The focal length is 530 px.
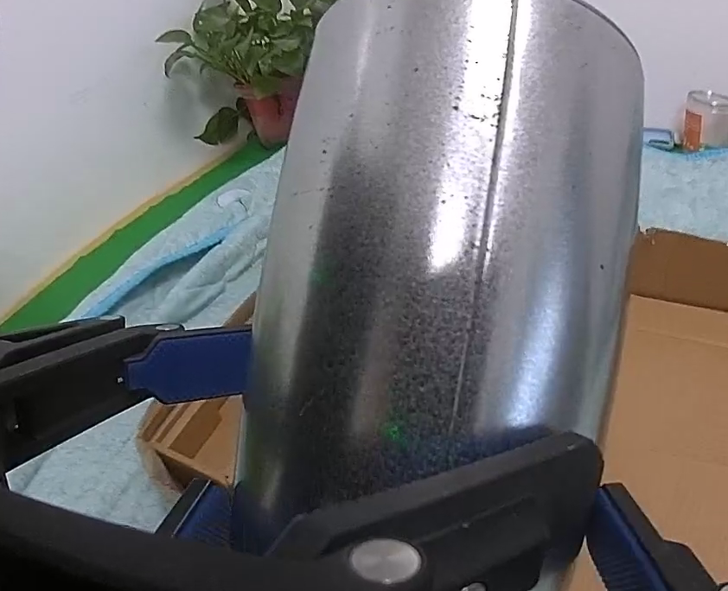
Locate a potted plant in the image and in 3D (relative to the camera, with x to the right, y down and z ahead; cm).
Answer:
[255,43], at (-19.9, -45.4, 87.0)

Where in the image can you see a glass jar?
[709,118]

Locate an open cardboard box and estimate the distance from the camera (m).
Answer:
(705, 397), 0.338 m

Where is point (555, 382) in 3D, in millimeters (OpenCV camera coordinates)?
(34, 15, 89)

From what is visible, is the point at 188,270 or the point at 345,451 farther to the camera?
the point at 188,270

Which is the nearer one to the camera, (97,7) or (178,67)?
(97,7)

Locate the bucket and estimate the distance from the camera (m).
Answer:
[454, 225], 0.089 m

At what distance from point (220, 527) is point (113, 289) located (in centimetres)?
52.9

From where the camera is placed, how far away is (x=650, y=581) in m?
0.067

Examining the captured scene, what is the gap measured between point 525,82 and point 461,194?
26 millimetres

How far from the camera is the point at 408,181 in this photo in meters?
0.092

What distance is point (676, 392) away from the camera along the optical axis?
349 millimetres

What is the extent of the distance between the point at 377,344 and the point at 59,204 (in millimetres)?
908

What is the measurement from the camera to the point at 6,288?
742mm

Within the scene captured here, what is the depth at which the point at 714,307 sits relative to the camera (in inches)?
16.71

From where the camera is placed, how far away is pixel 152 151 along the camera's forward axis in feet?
3.141

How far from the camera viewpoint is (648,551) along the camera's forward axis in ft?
0.235

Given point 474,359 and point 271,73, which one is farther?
point 271,73

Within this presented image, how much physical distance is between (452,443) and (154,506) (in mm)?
345

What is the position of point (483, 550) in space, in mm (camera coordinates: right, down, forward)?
(16, 35, 67)

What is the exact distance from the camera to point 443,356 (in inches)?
3.33
